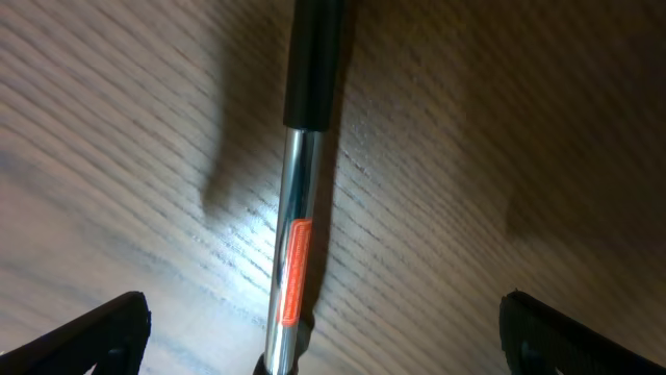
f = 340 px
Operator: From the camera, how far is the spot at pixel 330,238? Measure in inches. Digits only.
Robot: 4.9
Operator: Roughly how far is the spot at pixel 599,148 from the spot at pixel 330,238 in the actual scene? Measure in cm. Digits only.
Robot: 9.2
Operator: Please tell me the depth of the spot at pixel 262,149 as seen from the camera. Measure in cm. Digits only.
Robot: 11.2
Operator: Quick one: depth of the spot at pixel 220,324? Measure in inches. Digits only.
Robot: 5.8
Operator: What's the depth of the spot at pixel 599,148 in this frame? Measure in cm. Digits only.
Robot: 10.4
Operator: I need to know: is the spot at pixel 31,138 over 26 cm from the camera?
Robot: no
